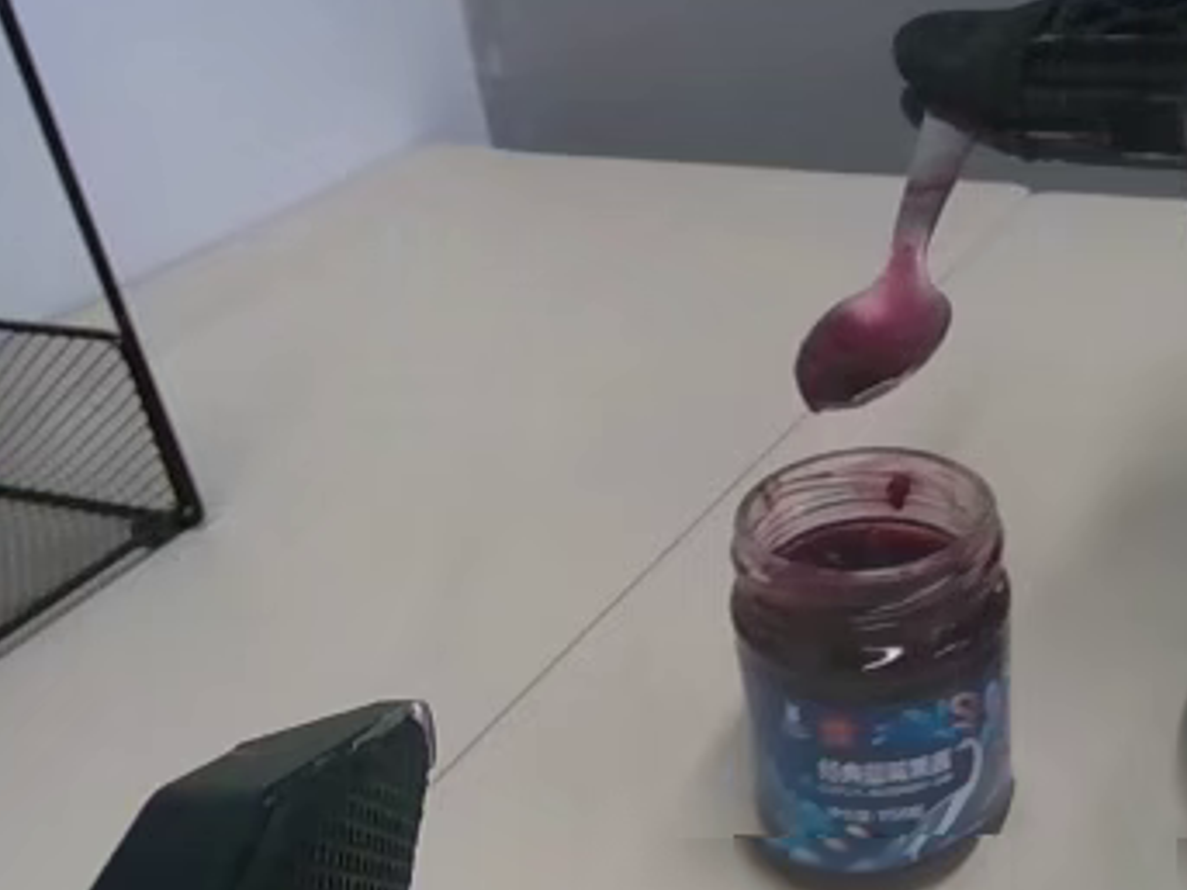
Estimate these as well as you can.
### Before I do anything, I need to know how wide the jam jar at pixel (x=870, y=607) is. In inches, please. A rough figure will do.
Approximately 2 in.

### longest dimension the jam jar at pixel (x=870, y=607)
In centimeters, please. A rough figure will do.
Maybe 9 cm.

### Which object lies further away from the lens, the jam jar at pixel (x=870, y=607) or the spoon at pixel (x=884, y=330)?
Farther: the spoon

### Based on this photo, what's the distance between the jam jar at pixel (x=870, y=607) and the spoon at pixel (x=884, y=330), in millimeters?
Somewhere around 81 mm.

